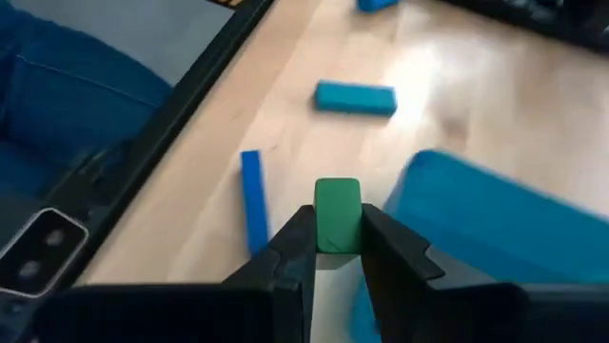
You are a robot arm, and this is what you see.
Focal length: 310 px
more remote of the green block seen at (337,191) and the blue block seen at (339,96):
the blue block
larger of pair the green block seen at (337,191) and the blue block seen at (339,96):
the blue block
